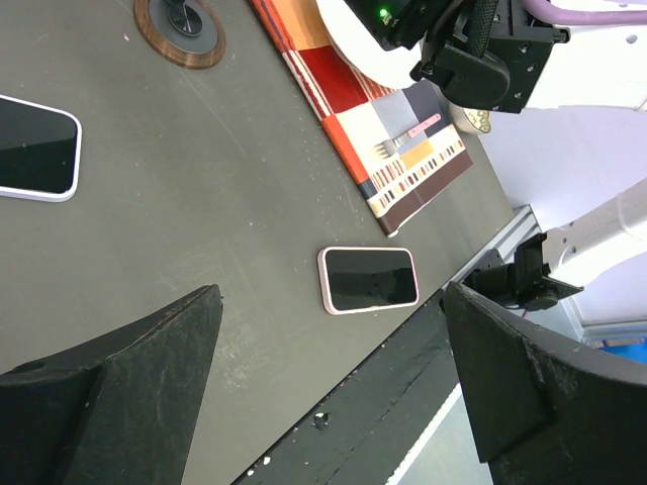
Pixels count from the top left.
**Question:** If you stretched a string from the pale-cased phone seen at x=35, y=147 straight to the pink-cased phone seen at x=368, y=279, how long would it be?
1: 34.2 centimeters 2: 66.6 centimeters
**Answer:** 1

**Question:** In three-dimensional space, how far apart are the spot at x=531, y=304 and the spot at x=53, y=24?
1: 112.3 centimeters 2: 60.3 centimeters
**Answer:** 2

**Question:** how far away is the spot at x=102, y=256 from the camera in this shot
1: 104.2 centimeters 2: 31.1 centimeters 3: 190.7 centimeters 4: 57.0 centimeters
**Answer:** 2

